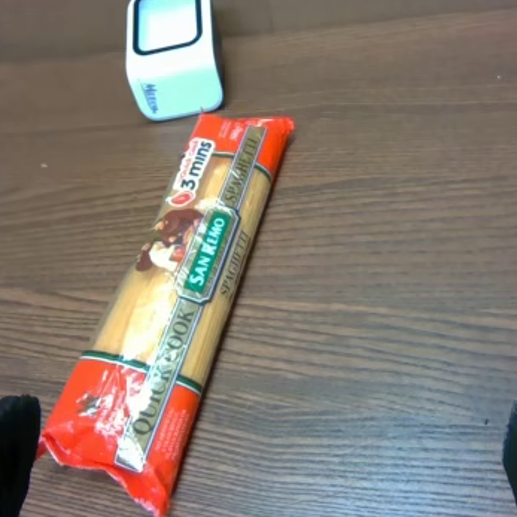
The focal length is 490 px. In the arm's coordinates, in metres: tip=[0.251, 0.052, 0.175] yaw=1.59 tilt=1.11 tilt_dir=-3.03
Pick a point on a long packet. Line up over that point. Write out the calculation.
Long packet: at (118, 426)
Where the gripper would land: below the picture
Gap right in the picture ~ -0.113 m
Gap up in the picture ~ 0.055 m
Picture right, in the arm's axes = (cos(yaw), sin(yaw)) = (cos(1.59), sin(1.59)) = (-0.019, 1.000)
Picture up, in the arm's axes = (-sin(yaw), cos(yaw)) = (-1.000, -0.019)
Move = gap right * picture right + gap up * picture up = -0.113 * (-0.019, 1.000) + 0.055 * (-1.000, -0.019) = (-0.053, -0.114) m
New position = tip + move = (0.251, 0.052) + (-0.053, -0.114) = (0.198, -0.062) m
Distance to move = sqrt((-0.053)**2 + (-0.114)**2) = 0.126 m
Lined up to begin with (within 0.02 m)? 0.126 >= 0.02, so no
